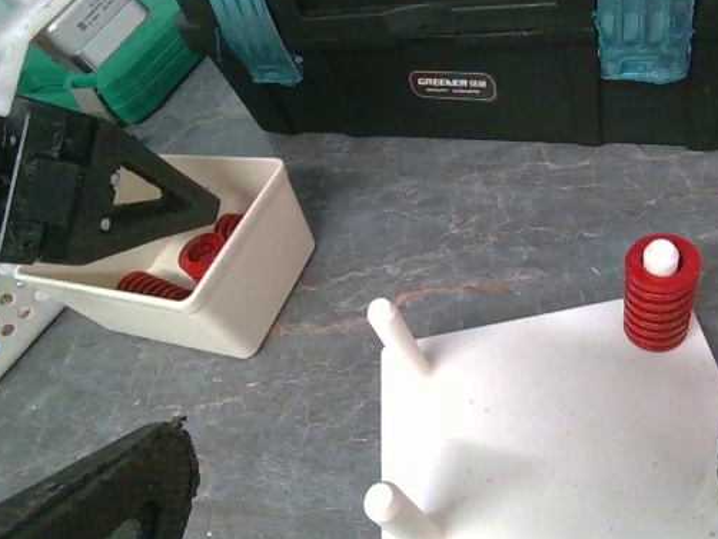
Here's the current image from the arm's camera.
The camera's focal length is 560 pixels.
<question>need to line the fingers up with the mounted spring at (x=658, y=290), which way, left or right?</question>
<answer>Pretty sure it's right.</answer>
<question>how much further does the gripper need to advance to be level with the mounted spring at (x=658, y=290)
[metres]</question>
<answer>That'd be 0.120 m.</answer>
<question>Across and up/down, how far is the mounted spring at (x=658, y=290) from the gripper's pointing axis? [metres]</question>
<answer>Go 0.084 m right and 0.039 m down.</answer>
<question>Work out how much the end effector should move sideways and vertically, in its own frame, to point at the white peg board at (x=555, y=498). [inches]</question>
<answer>It's 1.8 in right and 4.7 in down.</answer>
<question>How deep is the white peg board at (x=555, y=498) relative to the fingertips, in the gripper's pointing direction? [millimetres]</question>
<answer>I'd say 87 mm.</answer>
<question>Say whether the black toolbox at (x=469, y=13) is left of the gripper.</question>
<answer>Nope</answer>
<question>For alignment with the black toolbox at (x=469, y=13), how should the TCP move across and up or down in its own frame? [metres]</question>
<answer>Shift 0.012 m right and 0.054 m up.</answer>
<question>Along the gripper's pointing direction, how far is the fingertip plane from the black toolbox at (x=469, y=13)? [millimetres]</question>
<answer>249 mm in the pointing direction.</answer>
